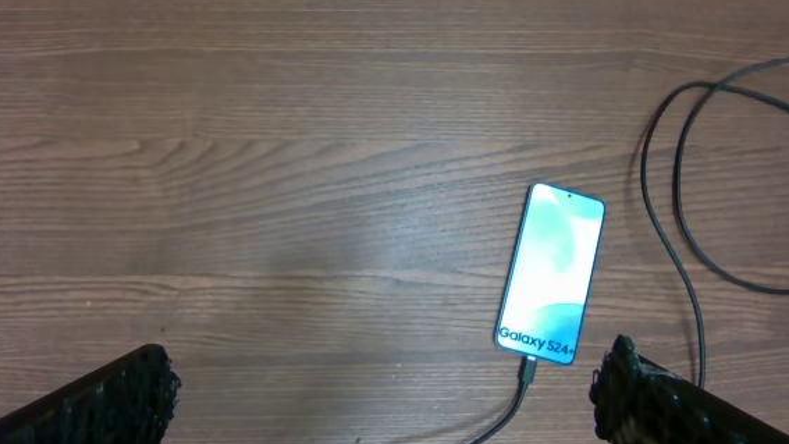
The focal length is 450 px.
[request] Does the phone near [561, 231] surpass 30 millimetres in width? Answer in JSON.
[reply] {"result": true}
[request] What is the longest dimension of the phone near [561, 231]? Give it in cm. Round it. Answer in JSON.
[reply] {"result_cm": 16}
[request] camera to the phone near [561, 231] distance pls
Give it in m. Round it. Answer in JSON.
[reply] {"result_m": 0.42}
